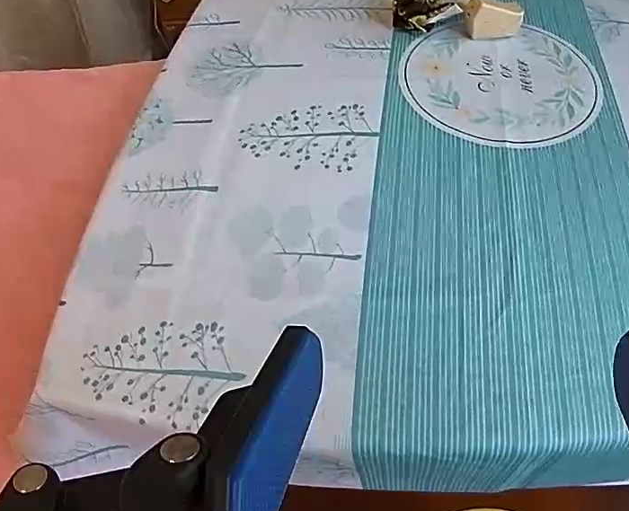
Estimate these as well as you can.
Report the depth value at pixel (376, 196). Reply in plain English.
The camera sees pixel (376, 196) at a depth of 43.6 cm.
Report the depth value at pixel (609, 321). Reply in plain English.
The camera sees pixel (609, 321) at a depth of 34.7 cm.
Report the depth value at pixel (27, 211). Reply in plain English.
The camera sees pixel (27, 211) at a depth of 66.9 cm.
